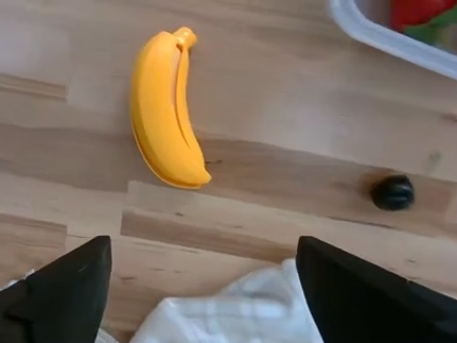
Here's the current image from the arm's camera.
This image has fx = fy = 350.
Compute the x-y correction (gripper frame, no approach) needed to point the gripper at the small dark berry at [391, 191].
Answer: right 5.1 in; down 0.8 in
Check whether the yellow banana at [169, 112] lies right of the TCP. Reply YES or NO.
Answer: NO
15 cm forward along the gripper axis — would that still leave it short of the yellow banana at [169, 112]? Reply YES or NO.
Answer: NO
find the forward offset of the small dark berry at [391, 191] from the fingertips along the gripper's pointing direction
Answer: about 4.6 in
